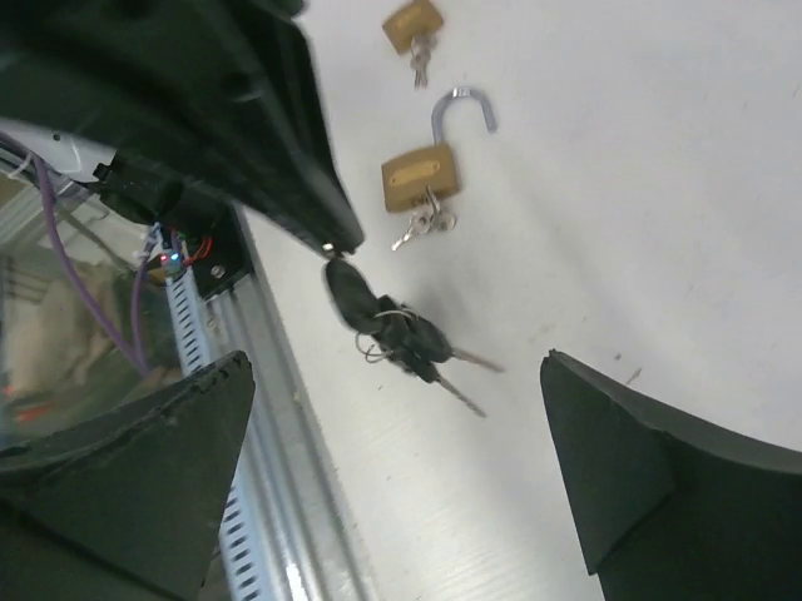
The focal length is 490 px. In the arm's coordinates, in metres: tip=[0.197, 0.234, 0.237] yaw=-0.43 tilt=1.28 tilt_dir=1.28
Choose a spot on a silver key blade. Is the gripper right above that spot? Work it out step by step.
Silver key blade: at (466, 401)
Going straight down, the gripper lands at: (535, 433)
Gap right in the image ≈ -0.049 m
Gap up in the image ≈ 0.026 m
Image right, in the arm's axes = (cos(yaw), sin(yaw)) = (cos(-0.43), sin(-0.43)) = (0.909, -0.417)
Image up, in the arm's axes = (-sin(yaw), cos(yaw)) = (0.417, 0.909)
Move = gap right · image right + gap up · image up = -0.049 · (0.909, -0.417) + 0.026 · (0.417, 0.909) = (-0.034, 0.044) m
Goal = tip + move = (0.197, 0.234) + (-0.034, 0.044) = (0.163, 0.278) m
Length of the move = √((-0.034)² + 0.044²) = 0.056 m
Lined up (within 0.02 m)? 0.056 ≥ 0.02, so no
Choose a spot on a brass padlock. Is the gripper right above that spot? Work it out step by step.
Brass padlock: at (424, 168)
Going straight down, the gripper lands at: (535, 433)
Gap right in the image ≈ -0.072 m
Gap up in the image ≈ 0.230 m
Image right, in the arm's axes = (cos(yaw), sin(yaw)) = (cos(-0.43), sin(-0.43)) = (0.909, -0.417)
Image up, in the arm's axes = (-sin(yaw), cos(yaw)) = (0.417, 0.909)
Move = gap right · image right + gap up · image up = -0.072 · (0.909, -0.417) + 0.230 · (0.417, 0.909) = (0.030, 0.239) m
Goal = tip + move = (0.197, 0.234) + (0.030, 0.239) = (0.227, 0.473) m
Length of the move = √(0.030² + 0.239²) = 0.241 m
Lined up (within 0.02 m)? 0.241 ≥ 0.02, so no
